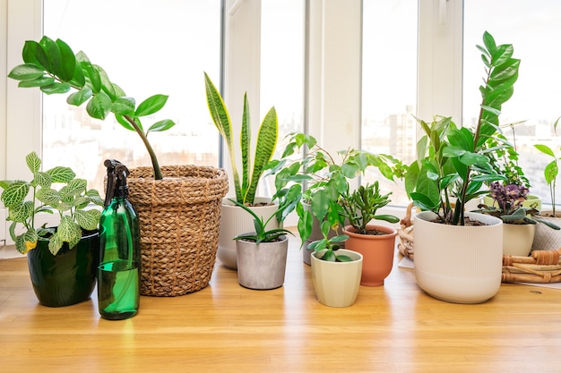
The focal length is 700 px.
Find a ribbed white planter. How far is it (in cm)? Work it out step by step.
Position in the image: (459, 258)
Edges: (415, 241), (500, 275)
Span in pixels = √((500 − 415)² + (275 − 241)²) = 92 px
Physical span ≈ 15.0 cm
Distance from the camera = focal length × physical span / span in pixels = 700 × 15.0 / 92 = 114.1 cm
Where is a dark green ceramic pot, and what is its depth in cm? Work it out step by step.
Position in the image: (64, 271)
Edges: (35, 292), (99, 247)
Span in pixels = √((99 − 35)² + (292 − 247)²) = 78 px
Physical span ≈ 12.6 cm
Distance from the camera = focal length × physical span / span in pixels = 700 × 12.6 / 78 = 113.1 cm
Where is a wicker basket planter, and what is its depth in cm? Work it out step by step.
Position in the image: (177, 226)
Edges: (173, 295), (182, 165)
Span in pixels = √((182 − 173)² + (295 − 165)²) = 130 px
Physical span ≈ 21.6 cm
Distance from the camera = focal length × physical span / span in pixels = 700 × 21.6 / 130 = 116.3 cm
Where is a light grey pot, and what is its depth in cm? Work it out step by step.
Position in the image: (262, 264)
Edges: (237, 275), (287, 251)
Span in pixels = √((287 − 237)² + (275 − 251)²) = 55 px
Physical span ≈ 9.5 cm
Distance from the camera = focal length × physical span / span in pixels = 700 × 9.5 / 55 = 120.9 cm
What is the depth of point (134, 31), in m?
1.536
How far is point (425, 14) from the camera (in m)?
1.688
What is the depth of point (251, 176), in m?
1.383
